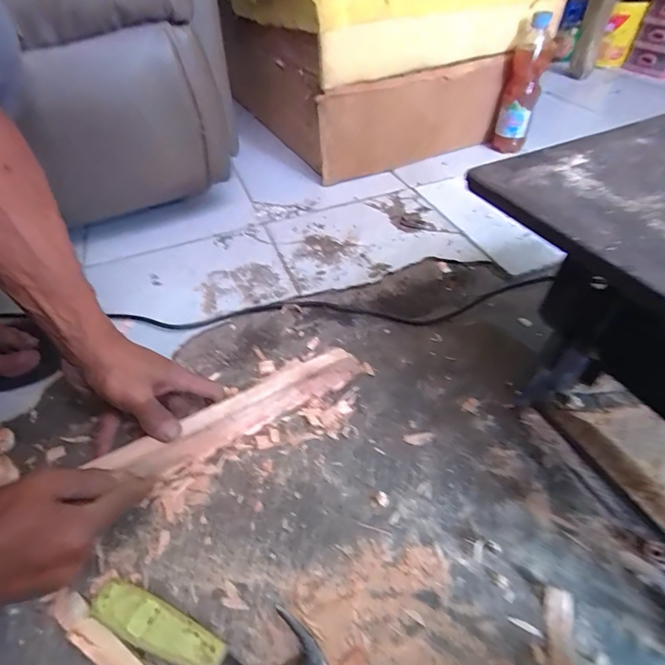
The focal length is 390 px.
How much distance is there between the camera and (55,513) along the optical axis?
0.931ft

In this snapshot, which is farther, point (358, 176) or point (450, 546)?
point (358, 176)

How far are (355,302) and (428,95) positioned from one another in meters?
0.447

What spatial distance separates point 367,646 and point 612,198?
0.372m

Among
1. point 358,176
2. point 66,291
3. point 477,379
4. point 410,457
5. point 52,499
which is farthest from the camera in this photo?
point 358,176

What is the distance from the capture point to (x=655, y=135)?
13.47 inches

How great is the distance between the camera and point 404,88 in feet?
2.281

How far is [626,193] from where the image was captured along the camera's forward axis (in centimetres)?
27.2

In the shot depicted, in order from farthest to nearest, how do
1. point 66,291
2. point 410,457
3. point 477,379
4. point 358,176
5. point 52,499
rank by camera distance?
point 358,176
point 477,379
point 410,457
point 66,291
point 52,499

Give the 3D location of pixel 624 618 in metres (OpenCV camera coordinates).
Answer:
(0.226, 0.222, 0.306)

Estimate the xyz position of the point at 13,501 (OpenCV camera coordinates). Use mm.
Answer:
(-222, 117, 274)

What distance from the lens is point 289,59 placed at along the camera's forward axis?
731mm

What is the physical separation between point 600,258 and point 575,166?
0.119 metres

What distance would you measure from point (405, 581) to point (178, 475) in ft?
0.770

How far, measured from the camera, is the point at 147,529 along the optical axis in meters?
0.365

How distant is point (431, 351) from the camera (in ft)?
1.649

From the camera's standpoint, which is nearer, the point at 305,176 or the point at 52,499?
the point at 52,499

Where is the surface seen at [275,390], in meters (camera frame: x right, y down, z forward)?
(-0.060, 0.061, 0.412)

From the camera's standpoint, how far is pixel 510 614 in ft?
1.024

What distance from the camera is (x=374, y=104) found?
27.26 inches

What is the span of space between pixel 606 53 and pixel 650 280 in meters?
1.549

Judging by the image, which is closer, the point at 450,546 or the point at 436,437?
the point at 450,546

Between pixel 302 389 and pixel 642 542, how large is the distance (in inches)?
13.18
